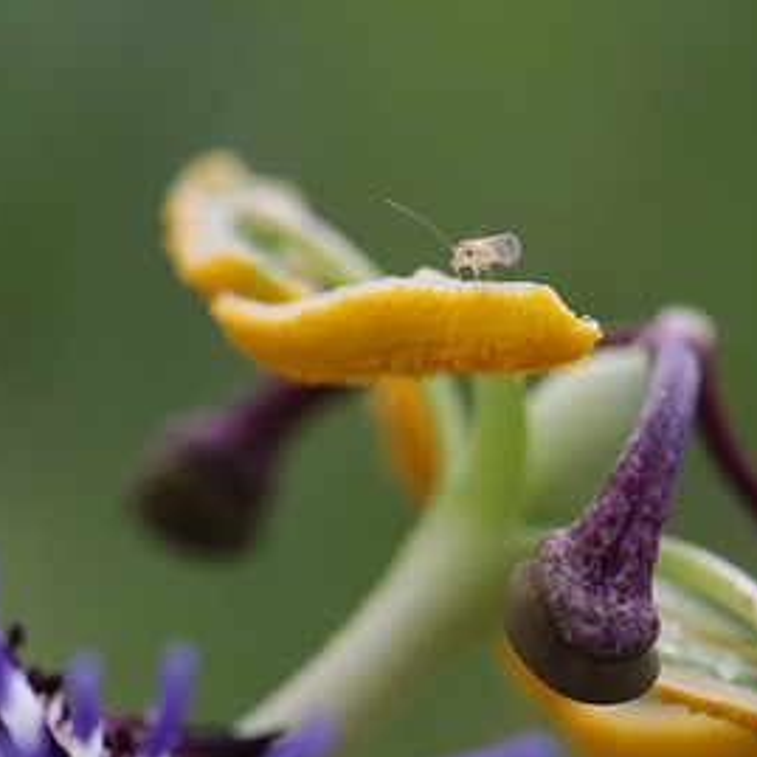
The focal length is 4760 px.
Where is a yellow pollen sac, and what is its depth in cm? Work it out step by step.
Location: (409, 330)
Edges: (223, 330), (600, 327)
Size in the image = sqrt((600 - 223)^2 + (330 - 327)^2) = 377 px
Actual size ≈ 1.1 cm
Distance = focal length * actual size / size in the image = 4760 * 1.1 / 377 = 13.9 cm
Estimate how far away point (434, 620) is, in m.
0.161
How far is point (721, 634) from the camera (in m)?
0.154
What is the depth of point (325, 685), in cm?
16.1
